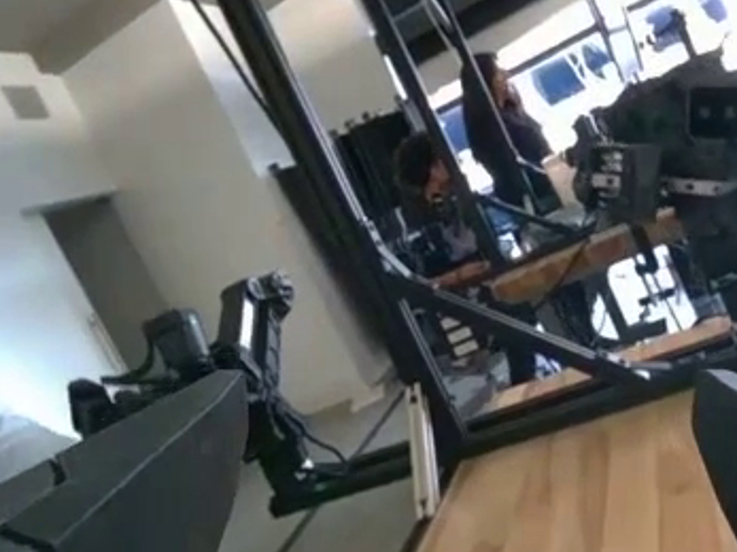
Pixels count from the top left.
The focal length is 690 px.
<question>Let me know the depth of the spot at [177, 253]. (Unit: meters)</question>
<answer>approximately 4.75 m</answer>
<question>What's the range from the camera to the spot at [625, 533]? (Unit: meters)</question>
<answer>approximately 0.51 m</answer>
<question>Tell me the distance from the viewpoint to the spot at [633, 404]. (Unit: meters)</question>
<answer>approximately 0.71 m</answer>
